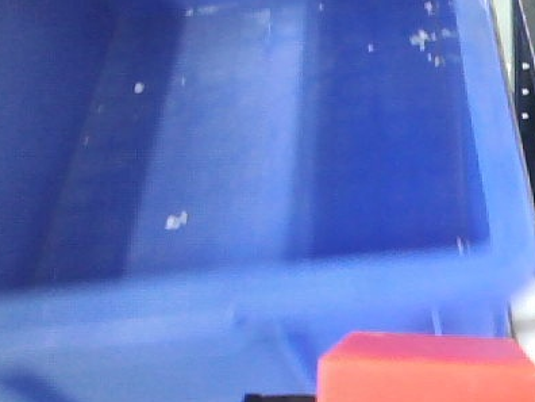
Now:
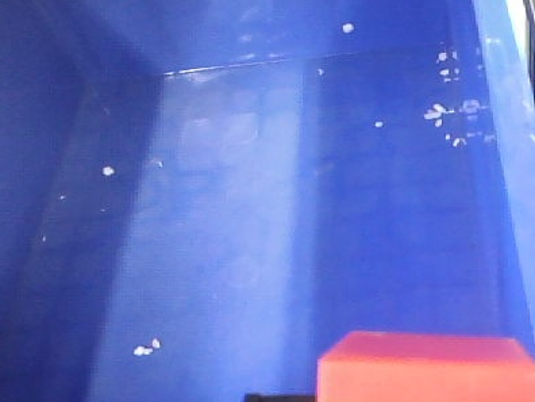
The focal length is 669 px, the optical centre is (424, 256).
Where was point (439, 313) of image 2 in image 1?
[419, 192]
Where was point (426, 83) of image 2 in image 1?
[412, 14]
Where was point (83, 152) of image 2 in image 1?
[116, 72]
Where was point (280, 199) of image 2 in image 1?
[286, 108]
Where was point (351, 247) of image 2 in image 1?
[346, 144]
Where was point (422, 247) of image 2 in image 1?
[406, 143]
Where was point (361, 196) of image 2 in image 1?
[355, 105]
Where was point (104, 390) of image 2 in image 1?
[141, 252]
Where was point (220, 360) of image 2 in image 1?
[237, 229]
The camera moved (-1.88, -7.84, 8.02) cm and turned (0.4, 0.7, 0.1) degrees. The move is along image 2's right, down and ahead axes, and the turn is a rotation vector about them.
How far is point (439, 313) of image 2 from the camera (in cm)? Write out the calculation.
Match in image 1: (419, 192)
Lens distortion: small
Corrected for the turn = (419, 192) rotated by (-0.4, -0.7, -0.1) degrees = (411, 197)
Disparity in y = 197 - 313 = -116 px
Pixels from centre = 197 - 256 = -59 px
Depth = (focal length × move down - pixels from centre × move ahead) / disparity = (669 × (-7.84) - (-59) × 8.02) / (-116) = (-5244.96 - (-473.18)) / (-116) = -4771.78 / (-116) = 41.1 cm
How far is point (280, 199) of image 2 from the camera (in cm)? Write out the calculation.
Match in image 1: (286, 108)
Lens distortion: small
Corrected for the turn = (286, 108) rotated by (-0.4, -0.7, -0.1) degrees = (277, 113)
Disparity in y = 113 - 199 = -86 px
Pixels from centre = 113 - 256 = -143 px
Depth = (focal length × move down - pixels from centre × move ahead) / disparity = (669 × (-7.84) - (-143) × 8.02) / (-86) = (-5244.96 - (-1146.86)) / (-86) = -4098.1 / (-86) = 47.7 cm
